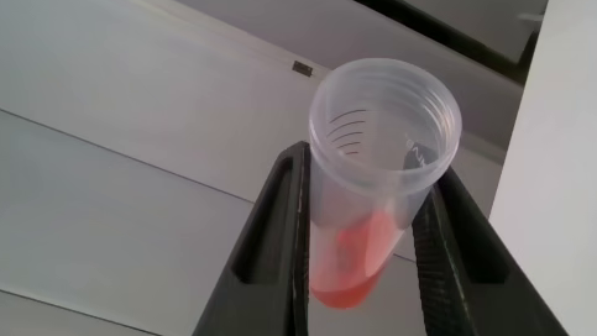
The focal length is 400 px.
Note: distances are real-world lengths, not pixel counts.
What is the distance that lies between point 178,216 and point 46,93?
1.388ft

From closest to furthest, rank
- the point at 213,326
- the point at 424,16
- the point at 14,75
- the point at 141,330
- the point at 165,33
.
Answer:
the point at 213,326 → the point at 165,33 → the point at 14,75 → the point at 141,330 → the point at 424,16

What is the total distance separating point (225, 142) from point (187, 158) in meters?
0.117

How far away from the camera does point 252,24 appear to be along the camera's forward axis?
1.070m

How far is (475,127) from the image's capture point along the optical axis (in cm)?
118.2

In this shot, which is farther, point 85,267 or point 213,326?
point 85,267

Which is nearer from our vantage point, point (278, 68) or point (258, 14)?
point (278, 68)

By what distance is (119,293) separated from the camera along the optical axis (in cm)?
102.3

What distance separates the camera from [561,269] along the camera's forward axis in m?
0.261

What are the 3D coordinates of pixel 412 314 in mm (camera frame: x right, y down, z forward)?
(336, 431, 1152)

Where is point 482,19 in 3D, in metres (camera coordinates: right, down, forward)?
(0.701, -0.567, 1.483)

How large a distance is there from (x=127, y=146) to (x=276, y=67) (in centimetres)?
44.0

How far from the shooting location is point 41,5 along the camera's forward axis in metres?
0.851

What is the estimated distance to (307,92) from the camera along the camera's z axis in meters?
0.909

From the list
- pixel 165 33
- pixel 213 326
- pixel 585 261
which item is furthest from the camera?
pixel 165 33

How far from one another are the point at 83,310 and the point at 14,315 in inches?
5.87

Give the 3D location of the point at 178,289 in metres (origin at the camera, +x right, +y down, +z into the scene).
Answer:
(-0.309, 0.315, 1.045)

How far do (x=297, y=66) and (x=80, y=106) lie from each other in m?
0.532

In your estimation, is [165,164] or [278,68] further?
[165,164]

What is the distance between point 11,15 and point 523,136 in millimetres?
1003

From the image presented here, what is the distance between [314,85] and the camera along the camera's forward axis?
897mm

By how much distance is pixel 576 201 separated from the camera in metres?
0.270

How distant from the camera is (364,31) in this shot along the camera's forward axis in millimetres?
1065
